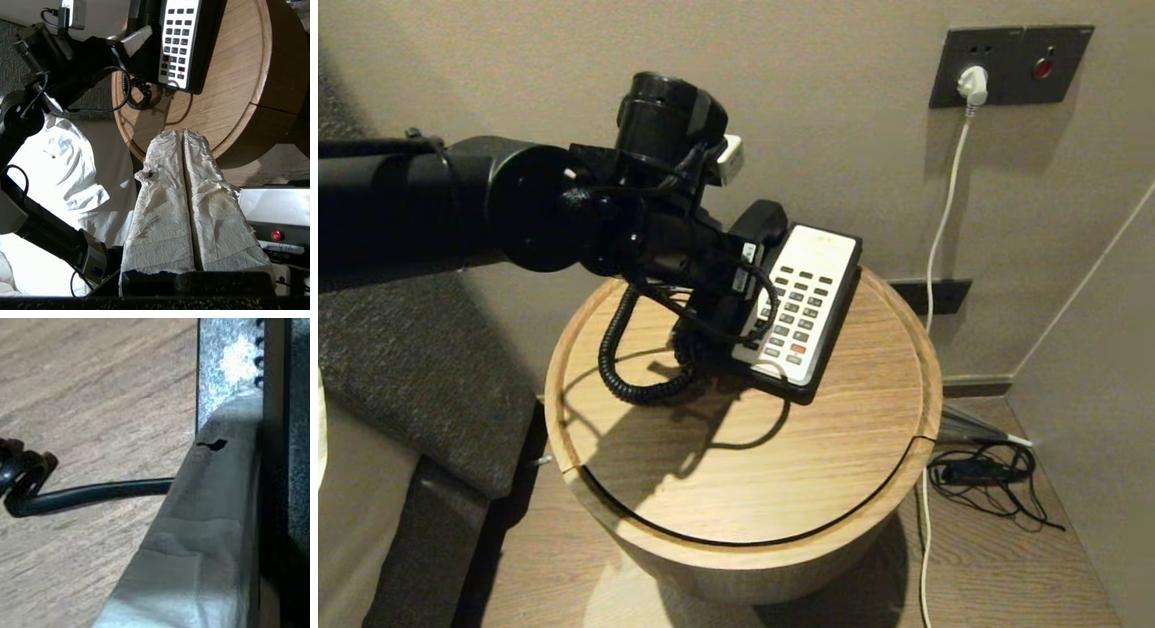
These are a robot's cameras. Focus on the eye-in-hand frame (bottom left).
point column 214, row 542 distance from viewpoint:
100mm
nearer of point column 57, row 375 and point column 223, row 484:
point column 223, row 484
range to point column 35, row 485:
196mm
